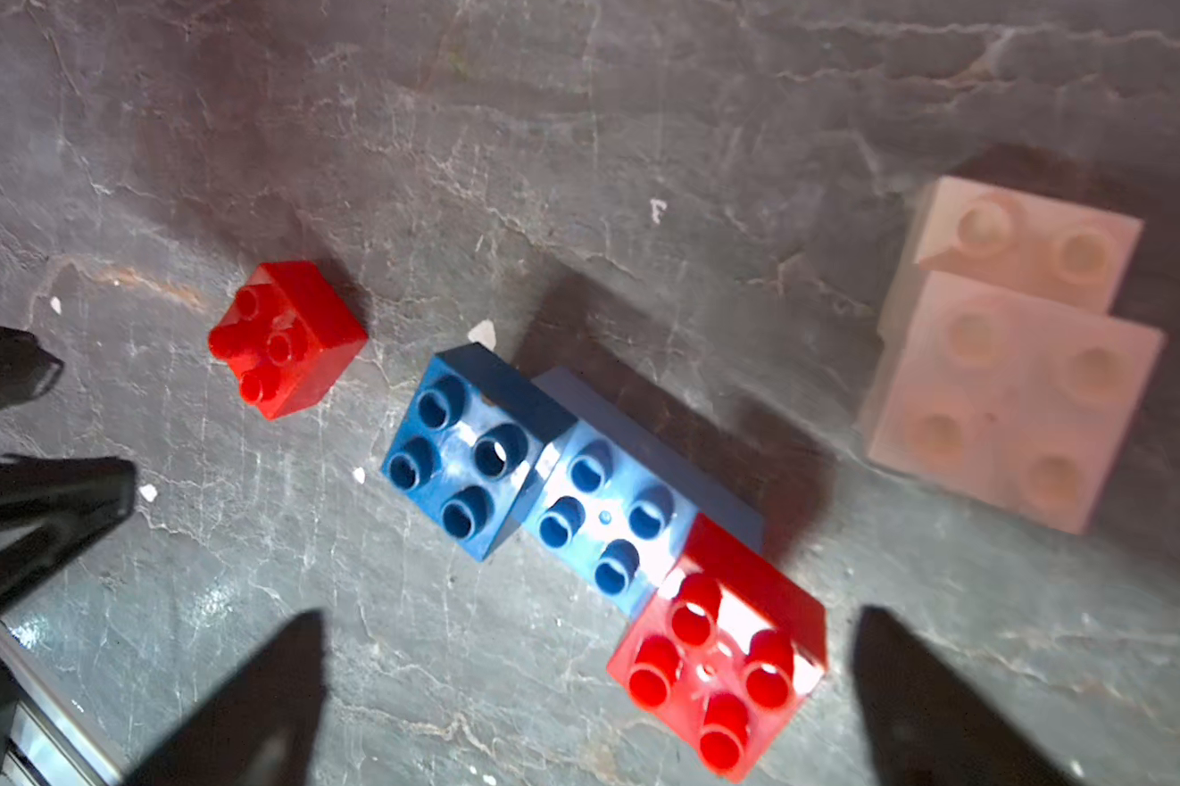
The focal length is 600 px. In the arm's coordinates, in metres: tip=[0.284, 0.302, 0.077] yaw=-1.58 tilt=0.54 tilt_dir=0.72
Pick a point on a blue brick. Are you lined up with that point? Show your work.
Blue brick: pixel (618, 508)
Spot straight below the gripper: (656, 540)
Offset right in the picture ≈ -0.010 m
Offset up in the picture ≈ 0.005 m
Picture right, in the arm's axes = (cos(yaw), sin(yaw)) = (cos(-1.58), sin(-1.58)) = (-0.009, -1.000)
Picture up, in the arm's axes = (-sin(yaw), cos(yaw)) = (1.000, -0.009)
Move = offset right × picture right + offset up × picture up = -0.010 × (-0.009, -1.000) + 0.005 × (1.000, -0.009) = (0.005, 0.010) m
Goal = tip + move = (0.284, 0.302) + (0.005, 0.010) = (0.289, 0.312) m
Length of the move = √(0.005² + 0.010²) = 0.011 m
Lined up (within 0.02 m)? 0.011 < 0.02, so yes
